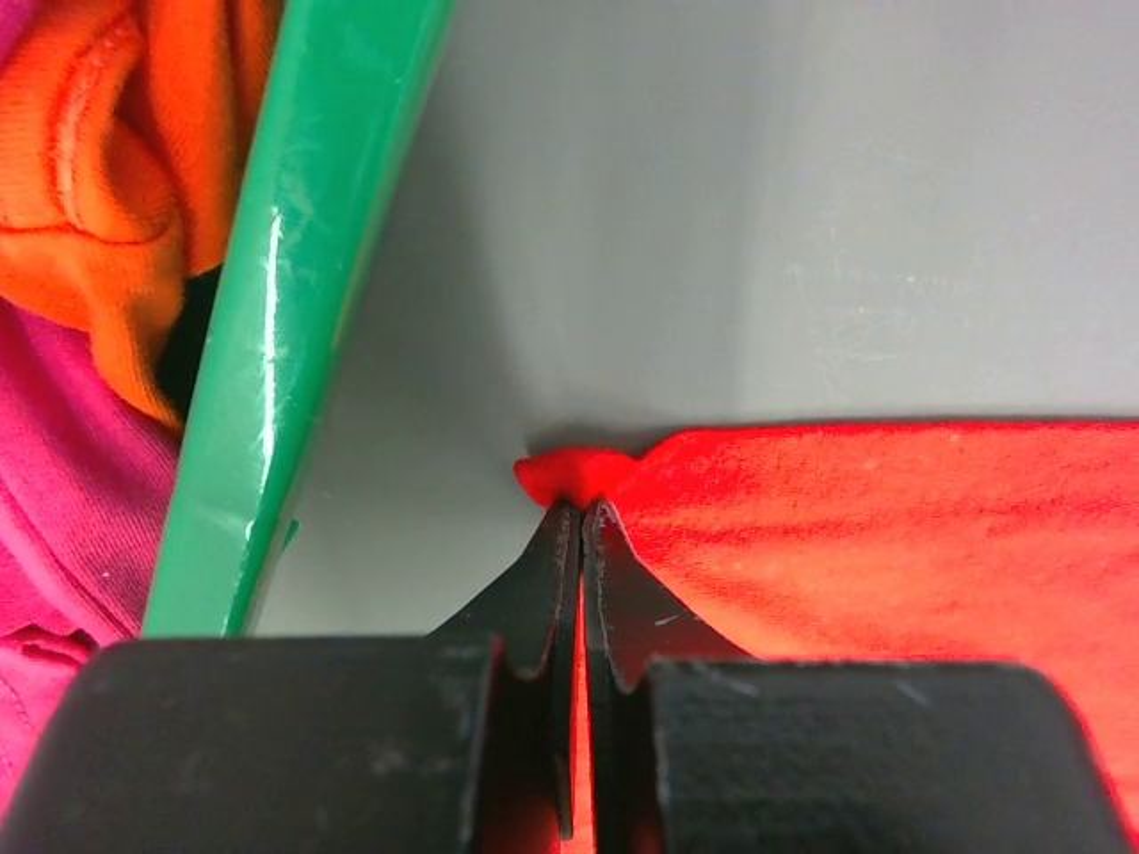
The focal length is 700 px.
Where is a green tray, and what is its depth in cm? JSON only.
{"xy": [303, 267], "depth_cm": 6.2}
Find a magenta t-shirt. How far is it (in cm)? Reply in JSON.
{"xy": [63, 499], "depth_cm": 9.3}
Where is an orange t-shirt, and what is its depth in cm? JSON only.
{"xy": [107, 161], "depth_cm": 6.7}
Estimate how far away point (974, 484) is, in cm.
14.9
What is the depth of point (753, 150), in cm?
11.6
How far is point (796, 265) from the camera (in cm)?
12.6
